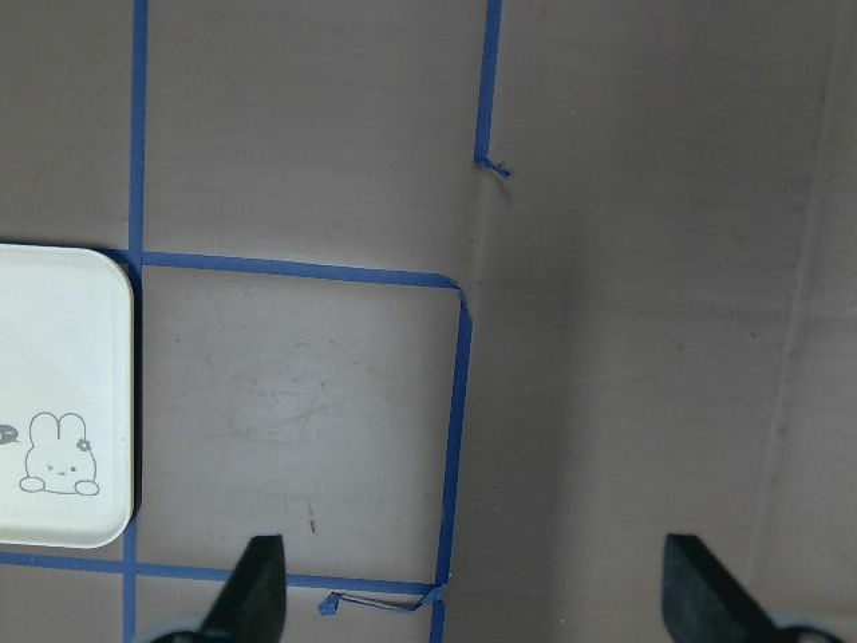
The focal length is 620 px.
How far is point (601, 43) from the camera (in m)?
0.429
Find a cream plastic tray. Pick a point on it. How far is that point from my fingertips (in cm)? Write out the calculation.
Where the fingertips would meet: pixel (480, 546), depth ≈ 16.0 cm
Cream plastic tray: pixel (67, 320), depth ≈ 45.0 cm
Ahead = object depth - fingertip depth = 45.0 - 16.0 = 29.0 cm
Right of the fingertips ≈ -27.7 cm
Down from the fingertips ≈ -6.0 cm
Straight-line distance = √(ahead² + right² + down²) = √(29.0² + (-27.7)² + (-6.0)²) = 40.5 cm
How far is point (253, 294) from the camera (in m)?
0.450
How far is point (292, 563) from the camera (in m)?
0.480
